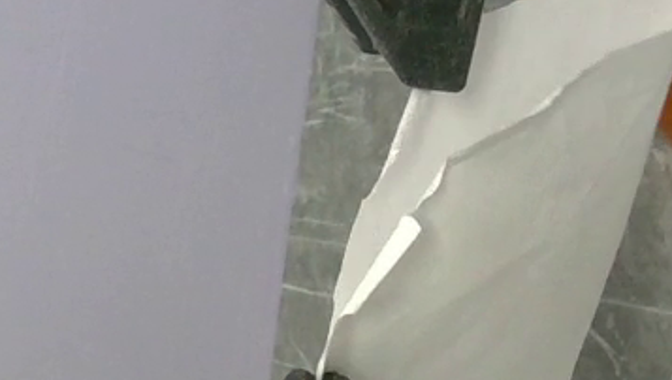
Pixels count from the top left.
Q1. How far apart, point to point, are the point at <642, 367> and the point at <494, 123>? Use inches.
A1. about 14.1in

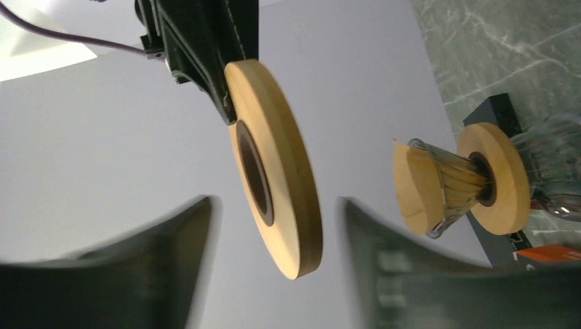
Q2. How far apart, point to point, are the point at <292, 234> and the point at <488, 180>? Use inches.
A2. about 10.5in

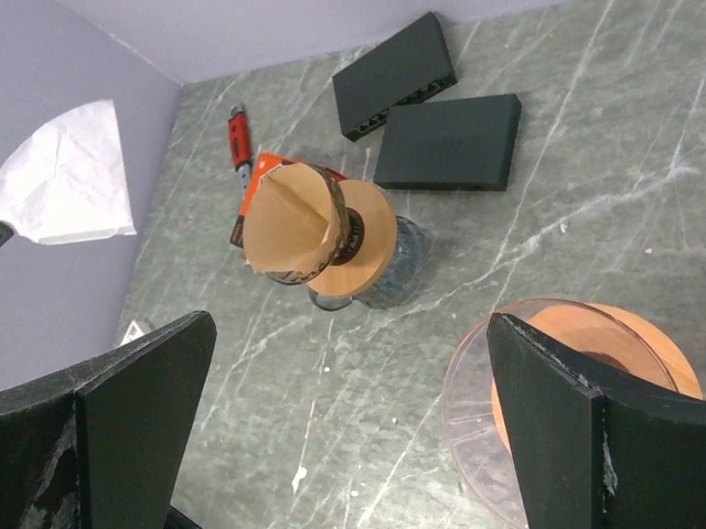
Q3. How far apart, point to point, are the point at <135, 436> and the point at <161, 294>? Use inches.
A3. about 31.3in

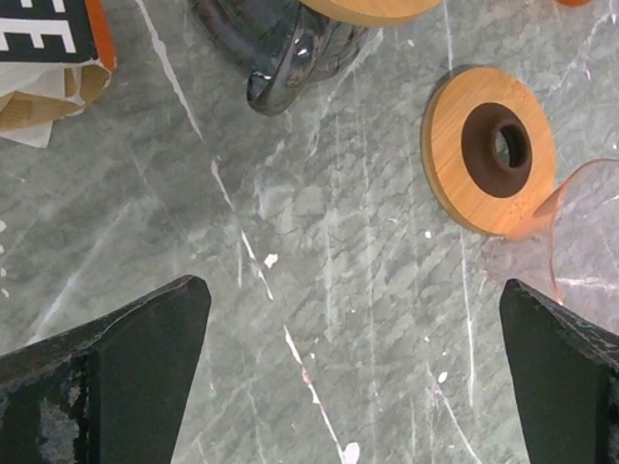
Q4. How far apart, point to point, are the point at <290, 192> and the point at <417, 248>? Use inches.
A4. about 3.7in

